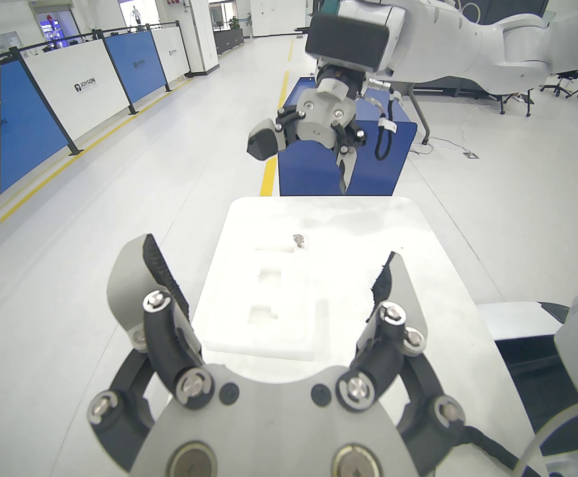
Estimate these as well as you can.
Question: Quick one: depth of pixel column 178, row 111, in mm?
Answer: roughly 3433 millimetres

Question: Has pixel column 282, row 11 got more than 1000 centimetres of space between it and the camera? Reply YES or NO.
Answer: NO

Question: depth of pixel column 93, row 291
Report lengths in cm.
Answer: roughly 122.2 centimetres

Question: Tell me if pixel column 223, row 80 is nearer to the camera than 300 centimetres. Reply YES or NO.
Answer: NO

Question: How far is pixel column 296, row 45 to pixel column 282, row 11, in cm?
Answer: roughly 88.0 centimetres

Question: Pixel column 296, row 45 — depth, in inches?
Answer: roughly 227.2 inches

